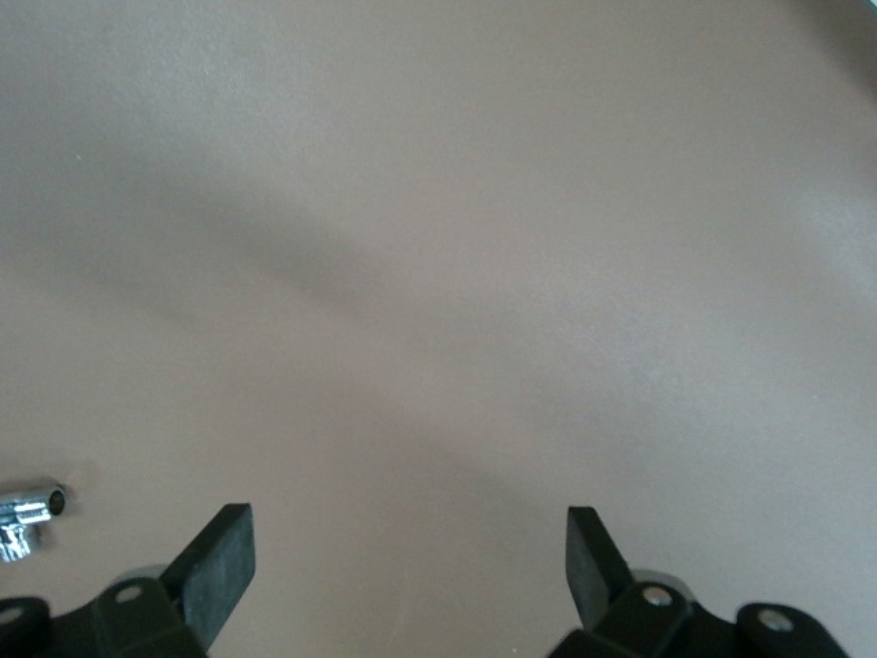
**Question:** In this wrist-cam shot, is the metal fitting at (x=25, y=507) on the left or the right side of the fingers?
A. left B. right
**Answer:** A

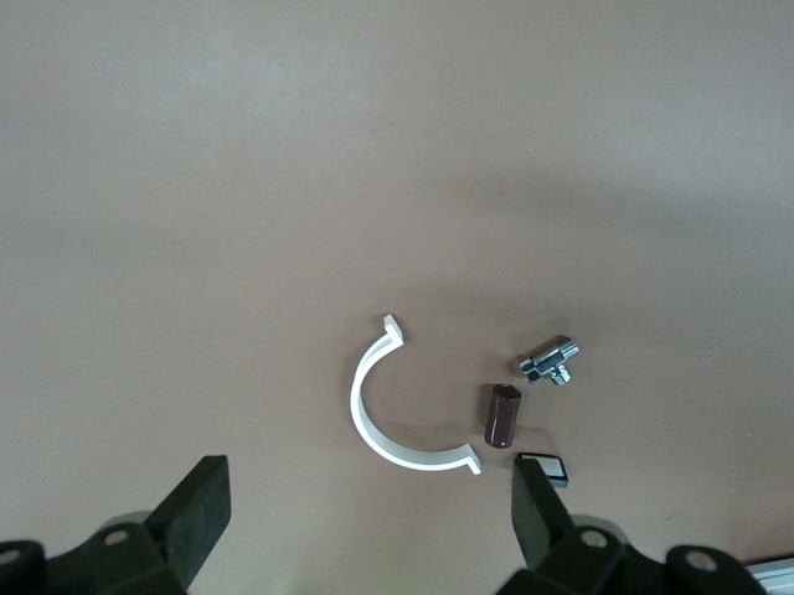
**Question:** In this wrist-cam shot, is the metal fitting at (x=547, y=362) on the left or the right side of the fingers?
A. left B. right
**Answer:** B

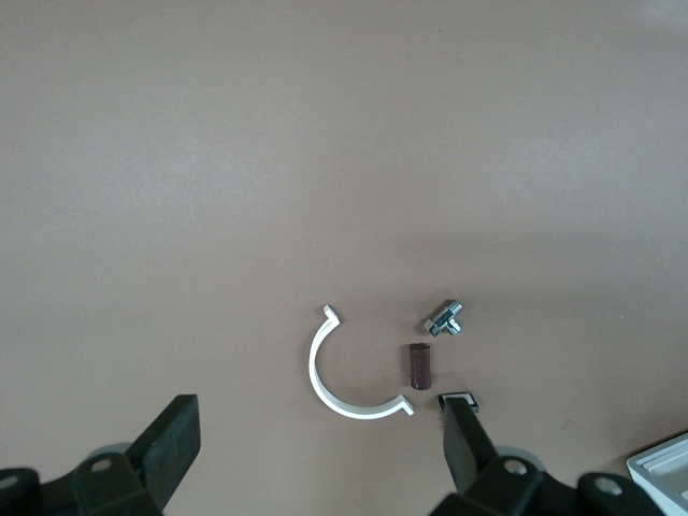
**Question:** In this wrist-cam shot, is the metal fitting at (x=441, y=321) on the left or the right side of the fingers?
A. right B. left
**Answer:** A

